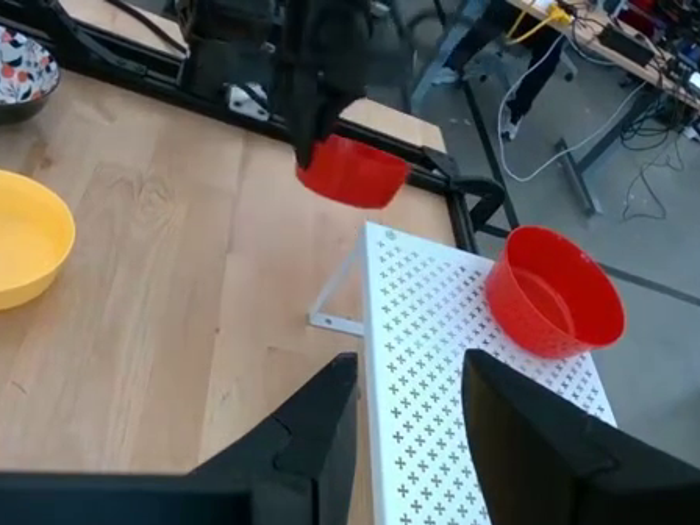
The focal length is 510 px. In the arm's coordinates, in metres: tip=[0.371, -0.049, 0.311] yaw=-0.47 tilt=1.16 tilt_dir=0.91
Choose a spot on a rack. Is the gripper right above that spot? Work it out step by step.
Rack: pixel (441, 335)
Going straight down, the gripper lands: below the picture
Gap right in the picture ~ 0.131 m
Gap up in the picture ~ 0.172 m
Picture right, in the arm's axes = (cos(yaw), sin(yaw)) = (cos(-0.47), sin(-0.47)) = (0.892, -0.453)
Picture up, in the arm's axes = (-sin(yaw), cos(yaw)) = (0.453, 0.892)
Move = gap right * picture right + gap up * picture up = 0.131 * (0.892, -0.453) + 0.172 * (0.453, 0.892) = (0.195, 0.094) m
Target = tip + move = (0.371, -0.049) + (0.195, 0.094) = (0.566, 0.045) m
Distance to move = sqrt(0.195**2 + 0.094**2) = 0.216 m
Lined up (within 0.02 m)? 0.216 >= 0.02, so no
